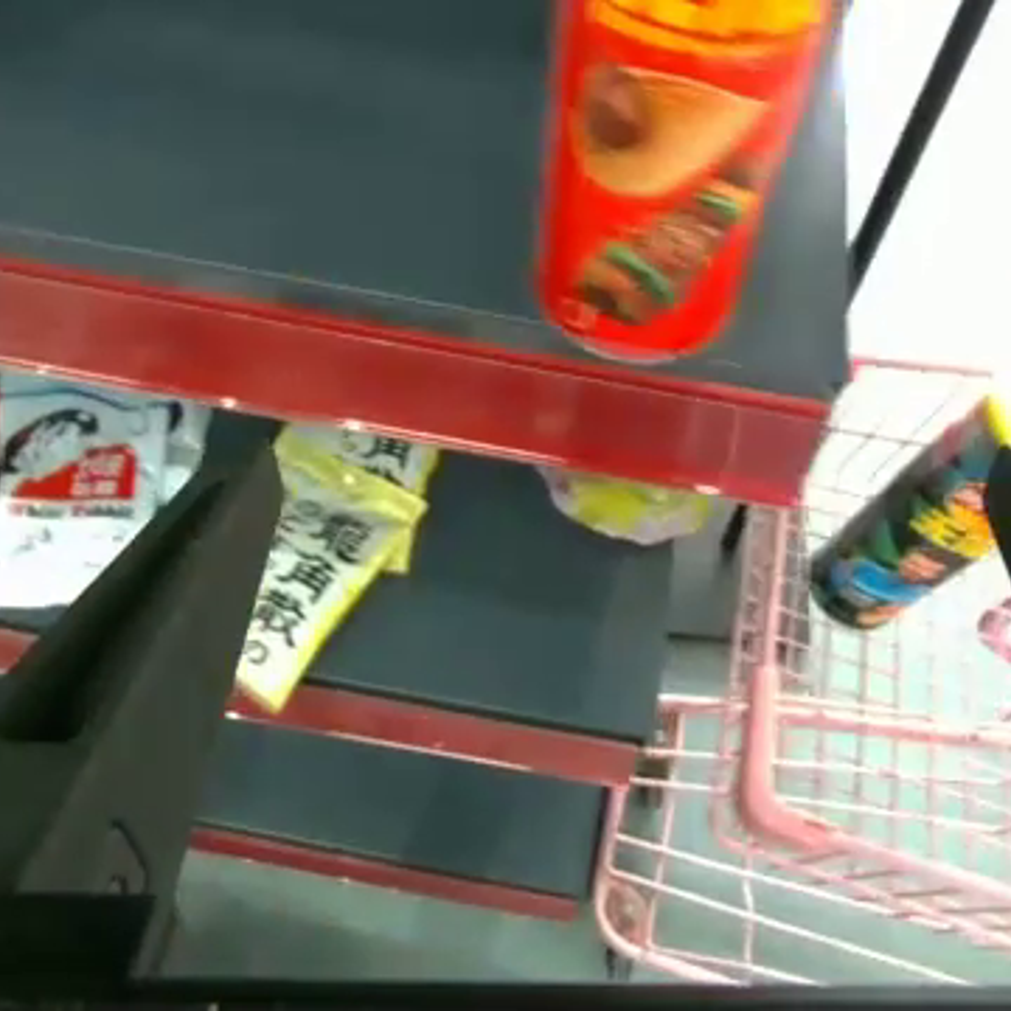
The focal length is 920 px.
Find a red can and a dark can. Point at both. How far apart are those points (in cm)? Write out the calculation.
Red can: pixel (678, 169), depth ≈ 22.3 cm
Dark can: pixel (930, 526), depth ≈ 50.8 cm
Difference across the image ≈ 19.8 cm
Depth difference = 50.8 - 22.3 = 28.5 cm
Total distance = √(difference across the image² + depth difference²) = √(19.8² + 28.5²) = 34.7 cm
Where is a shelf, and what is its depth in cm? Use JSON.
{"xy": [226, 296], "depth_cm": 29.6}
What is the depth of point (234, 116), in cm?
33.9
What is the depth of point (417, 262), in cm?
30.3
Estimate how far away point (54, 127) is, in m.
0.328
